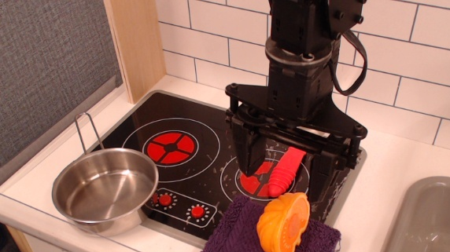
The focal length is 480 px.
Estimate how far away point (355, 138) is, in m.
0.30
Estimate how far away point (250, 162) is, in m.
0.36
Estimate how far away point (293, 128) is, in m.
0.33
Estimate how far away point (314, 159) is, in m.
0.32
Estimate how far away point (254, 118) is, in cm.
33.8
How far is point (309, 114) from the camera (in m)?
0.31
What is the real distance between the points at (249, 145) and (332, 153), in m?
0.07
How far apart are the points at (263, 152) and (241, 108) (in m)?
0.05
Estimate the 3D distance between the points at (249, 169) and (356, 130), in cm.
9.2
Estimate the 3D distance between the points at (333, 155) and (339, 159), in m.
0.01
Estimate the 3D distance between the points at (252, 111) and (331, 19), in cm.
9.6
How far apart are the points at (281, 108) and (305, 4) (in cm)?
7.1
